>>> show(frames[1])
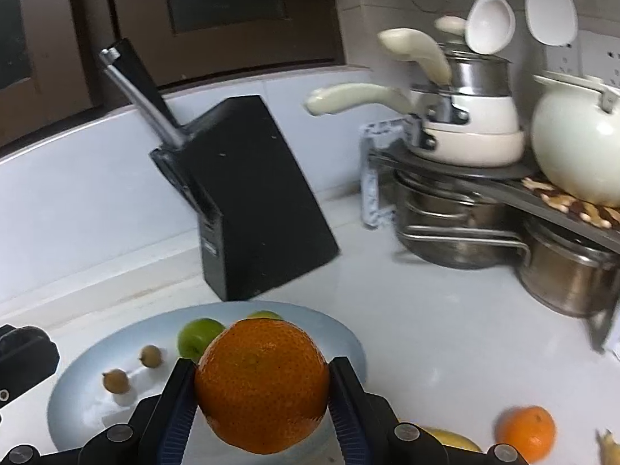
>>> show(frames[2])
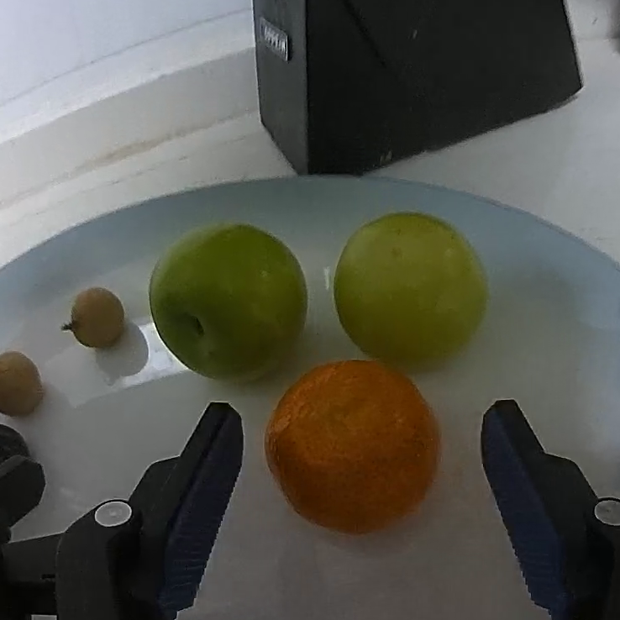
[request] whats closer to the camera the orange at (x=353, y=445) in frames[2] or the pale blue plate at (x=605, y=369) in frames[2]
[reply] The nearer to the camera, of the orange at (x=353, y=445) in frames[2] and the pale blue plate at (x=605, y=369) in frames[2], is the orange.
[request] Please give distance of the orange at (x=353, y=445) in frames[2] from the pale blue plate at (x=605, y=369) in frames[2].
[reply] The straight-line distance between the orange at (x=353, y=445) in frames[2] and the pale blue plate at (x=605, y=369) in frames[2] is 86mm.
